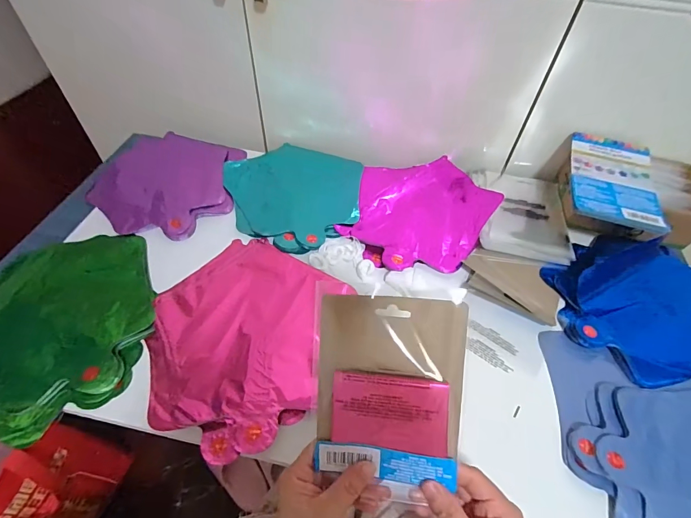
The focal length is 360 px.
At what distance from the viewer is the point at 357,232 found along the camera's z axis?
554 mm

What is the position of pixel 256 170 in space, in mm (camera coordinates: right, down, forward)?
(-161, -159, 651)

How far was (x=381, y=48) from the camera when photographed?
576 millimetres

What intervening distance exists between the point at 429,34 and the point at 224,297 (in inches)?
19.22

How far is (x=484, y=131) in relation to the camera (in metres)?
0.64

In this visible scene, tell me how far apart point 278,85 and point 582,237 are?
1.872 ft

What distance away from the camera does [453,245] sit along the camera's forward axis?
53.4 cm

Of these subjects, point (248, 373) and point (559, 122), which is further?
point (559, 122)

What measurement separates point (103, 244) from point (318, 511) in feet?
1.55

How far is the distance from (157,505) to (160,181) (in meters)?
0.87

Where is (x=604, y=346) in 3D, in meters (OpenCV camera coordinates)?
(0.318, 0.108, 0.446)

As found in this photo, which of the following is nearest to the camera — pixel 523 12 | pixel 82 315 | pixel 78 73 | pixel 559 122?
pixel 82 315

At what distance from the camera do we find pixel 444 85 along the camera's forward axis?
60.3cm

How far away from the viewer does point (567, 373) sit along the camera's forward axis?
1.404 ft

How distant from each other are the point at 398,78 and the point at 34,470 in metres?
1.00

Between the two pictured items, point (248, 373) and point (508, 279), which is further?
point (508, 279)

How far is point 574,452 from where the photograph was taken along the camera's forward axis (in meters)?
0.37

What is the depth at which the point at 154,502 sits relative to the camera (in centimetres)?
95.0

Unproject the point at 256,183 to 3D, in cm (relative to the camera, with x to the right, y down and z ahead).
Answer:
(-15.5, -13.0, 62.7)

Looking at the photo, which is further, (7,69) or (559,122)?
(7,69)

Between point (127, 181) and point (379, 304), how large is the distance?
1.821ft

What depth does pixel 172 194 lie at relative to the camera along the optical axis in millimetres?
581

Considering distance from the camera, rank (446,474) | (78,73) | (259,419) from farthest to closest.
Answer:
(78,73) > (259,419) > (446,474)
